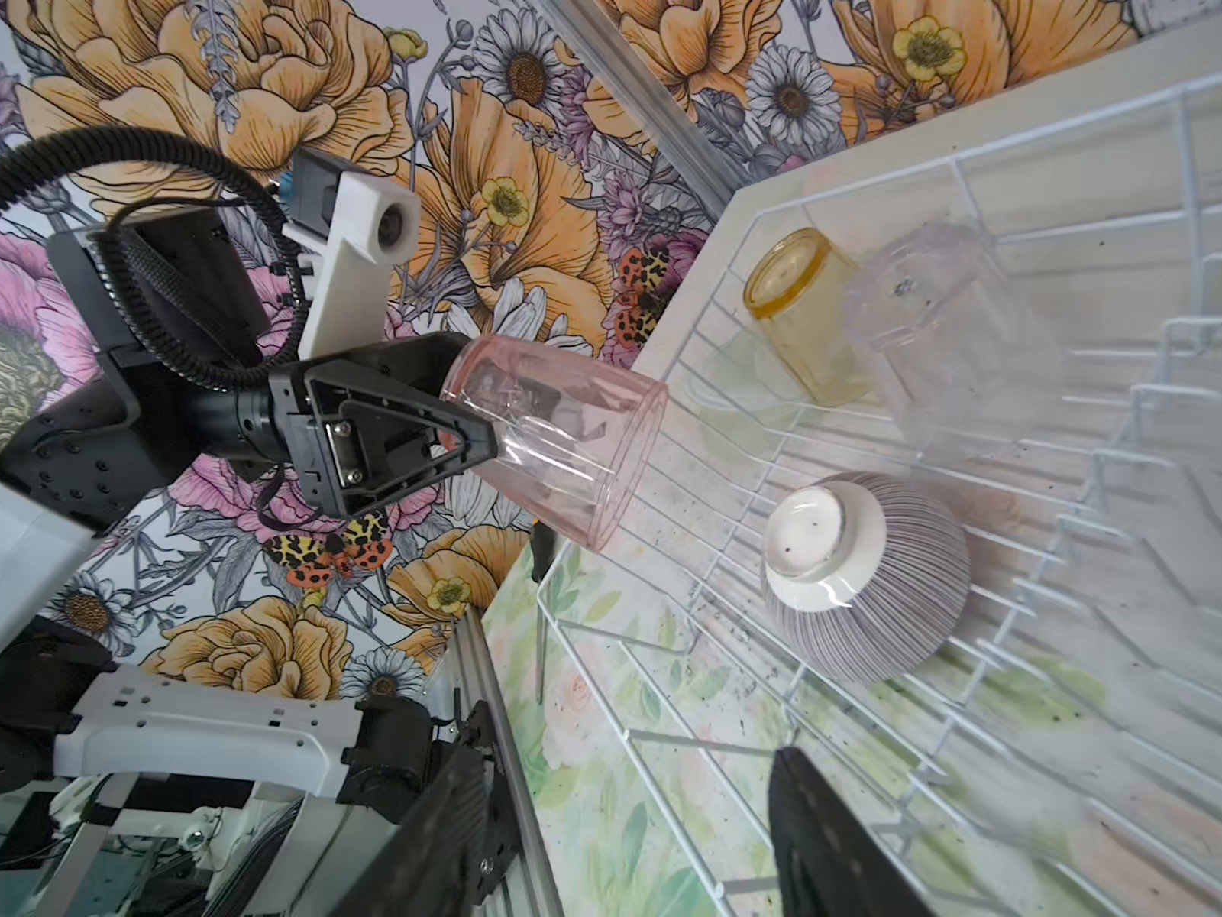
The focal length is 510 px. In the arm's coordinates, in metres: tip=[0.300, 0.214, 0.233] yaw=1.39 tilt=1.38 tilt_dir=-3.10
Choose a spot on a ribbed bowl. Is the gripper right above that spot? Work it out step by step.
Ribbed bowl: at (872, 638)
Going straight down, the gripper lands: below the picture
Offset right in the picture: about -0.007 m
Offset up in the picture: about 0.095 m
Picture right, in the arm's axes = (cos(yaw), sin(yaw)) = (cos(1.39), sin(1.39)) = (0.180, 0.984)
Picture up, in the arm's axes = (-sin(yaw), cos(yaw)) = (-0.984, 0.180)
Move = offset right * picture right + offset up * picture up = -0.007 * (0.180, 0.984) + 0.095 * (-0.984, 0.180) = (-0.095, 0.010) m
New position = tip + move = (0.300, 0.214) + (-0.095, 0.010) = (0.205, 0.224) m
Length of the move = sqrt((-0.095)^2 + 0.010^2) = 0.096 m
Lined up (within 0.02 m)? 0.096 >= 0.02, so no
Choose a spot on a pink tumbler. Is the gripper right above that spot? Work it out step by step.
Pink tumbler: at (572, 412)
Going straight down, the gripper lands: below the picture
Offset right in the picture: about -0.039 m
Offset up in the picture: about 0.150 m
Picture right, in the arm's axes = (cos(yaw), sin(yaw)) = (cos(1.39), sin(1.39)) = (0.180, 0.984)
Picture up, in the arm's axes = (-sin(yaw), cos(yaw)) = (-0.984, 0.180)
Move = offset right * picture right + offset up * picture up = -0.039 * (0.180, 0.984) + 0.150 * (-0.984, 0.180) = (-0.155, -0.011) m
New position = tip + move = (0.300, 0.214) + (-0.155, -0.011) = (0.145, 0.203) m
Length of the move = sqrt((-0.155)^2 + (-0.011)^2) = 0.155 m
Lined up (within 0.02 m)? 0.155 >= 0.02, so no
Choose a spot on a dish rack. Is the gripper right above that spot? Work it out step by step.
Dish rack: at (1168, 616)
Going straight down, the gripper lands: below the picture
Offset right in the picture: about 0.091 m
Offset up in the picture: about 0.083 m
Picture right, in the arm's axes = (cos(yaw), sin(yaw)) = (cos(1.39), sin(1.39)) = (0.180, 0.984)
Picture up, in the arm's axes = (-sin(yaw), cos(yaw)) = (-0.984, 0.180)
Move = offset right * picture right + offset up * picture up = 0.091 * (0.180, 0.984) + 0.083 * (-0.984, 0.180) = (-0.065, 0.104) m
New position = tip + move = (0.300, 0.214) + (-0.065, 0.104) = (0.235, 0.318) m
Length of the move = sqrt((-0.065)^2 + 0.104^2) = 0.123 m
Lined up (within 0.02 m)? 0.123 >= 0.02, so no
